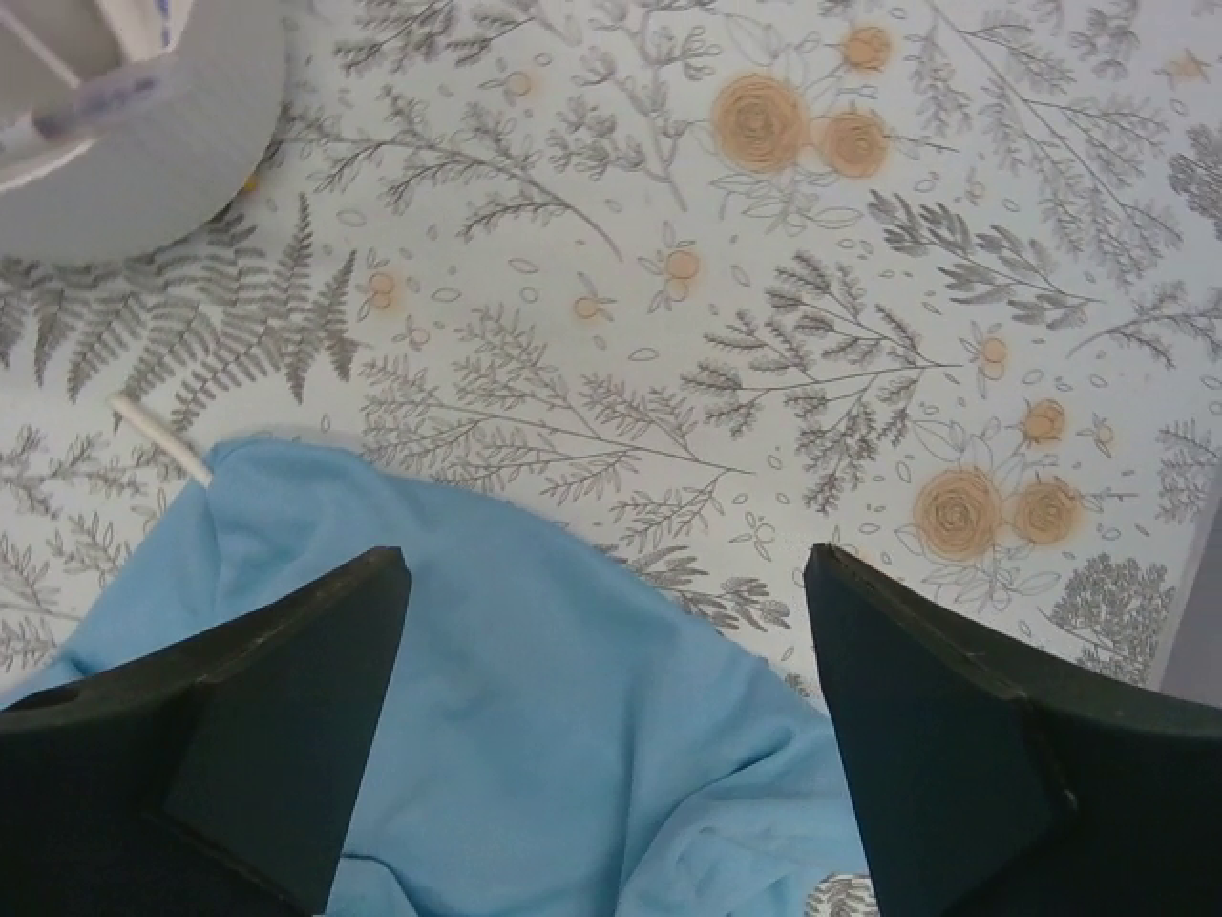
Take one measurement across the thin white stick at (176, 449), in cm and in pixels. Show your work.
Real size ≈ 4.6 cm
Edge pixels: (113, 396), (210, 479)
Apparent size = √((210 − 113)² + (479 − 396)²) = 128 px
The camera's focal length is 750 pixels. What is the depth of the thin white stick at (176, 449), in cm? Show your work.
Depth = focal length × real size / apparent size = 750 × 4.6 / 128 = 27.0 cm
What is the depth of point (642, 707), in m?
0.288
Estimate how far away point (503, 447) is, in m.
0.293
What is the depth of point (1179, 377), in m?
0.326
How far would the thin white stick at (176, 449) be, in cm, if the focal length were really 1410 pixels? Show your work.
Depth = focal length × real size / apparent size = 1410 × 4.6 / 128 = 50.7 cm
